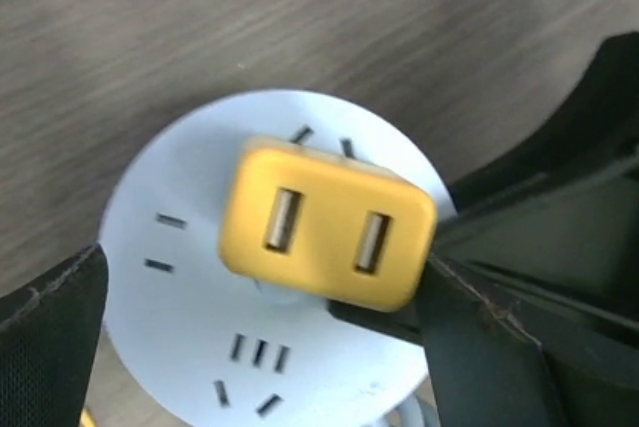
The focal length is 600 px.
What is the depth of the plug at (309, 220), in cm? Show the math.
Actual span ≈ 4.0 cm
Edge pixels: (226, 199), (428, 251)
Span in the image = sqrt((428 - 226)^2 + (251 - 199)^2) = 209 px
Depth = focal length * actual span / span in the image = 600 * 4.0 / 209 = 11.5 cm
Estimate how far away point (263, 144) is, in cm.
12.1
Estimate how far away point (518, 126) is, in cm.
25.1
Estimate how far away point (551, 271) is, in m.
0.15
